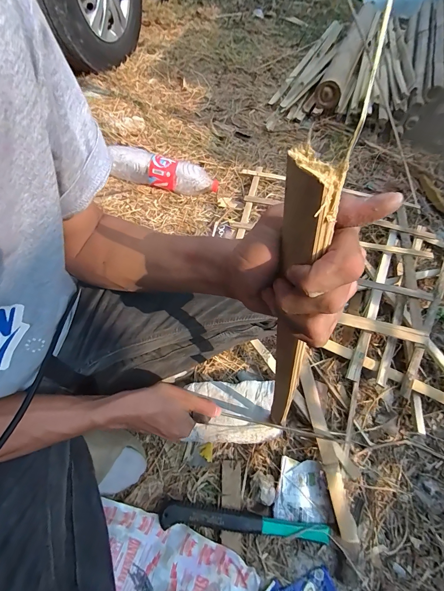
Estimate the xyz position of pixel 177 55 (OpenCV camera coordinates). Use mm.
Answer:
(-198, -1070, 1278)

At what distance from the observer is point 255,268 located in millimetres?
188

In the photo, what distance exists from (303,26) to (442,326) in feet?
5.876

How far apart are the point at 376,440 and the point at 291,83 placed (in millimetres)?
1294

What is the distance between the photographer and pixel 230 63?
4.081 feet

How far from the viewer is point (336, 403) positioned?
0.587 meters

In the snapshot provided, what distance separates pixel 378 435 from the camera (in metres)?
0.563

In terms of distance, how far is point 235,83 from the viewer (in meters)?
1.172

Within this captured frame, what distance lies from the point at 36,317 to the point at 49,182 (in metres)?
0.126

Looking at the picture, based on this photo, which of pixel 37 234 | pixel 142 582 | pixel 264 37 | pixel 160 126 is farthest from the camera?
pixel 264 37

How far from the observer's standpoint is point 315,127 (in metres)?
1.008

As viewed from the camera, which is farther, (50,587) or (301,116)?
(301,116)

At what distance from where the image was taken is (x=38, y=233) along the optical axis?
21.1 cm

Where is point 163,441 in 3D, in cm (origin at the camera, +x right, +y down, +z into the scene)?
(-11.4, 28.4, 55.7)

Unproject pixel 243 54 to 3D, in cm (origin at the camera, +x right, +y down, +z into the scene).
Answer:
(9.6, -107.5, 128.1)

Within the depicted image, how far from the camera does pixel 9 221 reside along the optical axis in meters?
0.188

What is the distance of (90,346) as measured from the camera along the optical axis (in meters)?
0.392

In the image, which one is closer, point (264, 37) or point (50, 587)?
point (50, 587)

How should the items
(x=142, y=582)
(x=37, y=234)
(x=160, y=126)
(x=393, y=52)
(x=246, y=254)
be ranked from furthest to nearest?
(x=393, y=52) → (x=160, y=126) → (x=142, y=582) → (x=37, y=234) → (x=246, y=254)

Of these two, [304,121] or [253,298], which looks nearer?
[253,298]

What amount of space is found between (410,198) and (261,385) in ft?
2.363

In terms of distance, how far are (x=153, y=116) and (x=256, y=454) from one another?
1.105m

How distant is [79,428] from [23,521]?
90 mm
